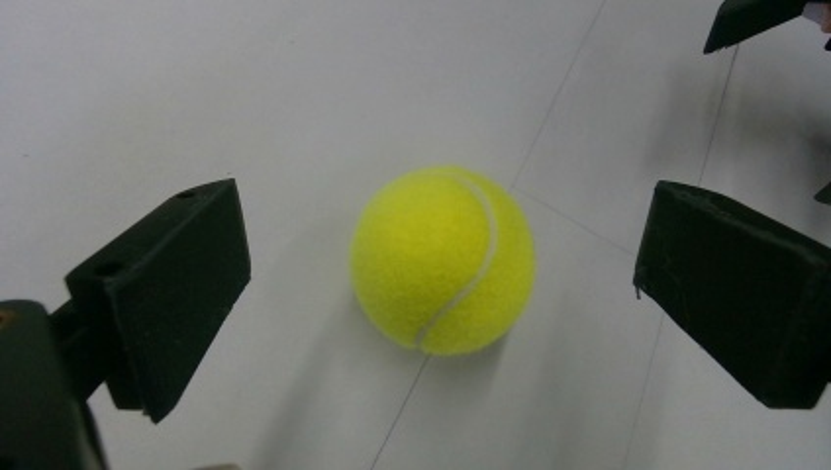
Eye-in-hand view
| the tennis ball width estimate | 59 mm |
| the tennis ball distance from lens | 127 mm |
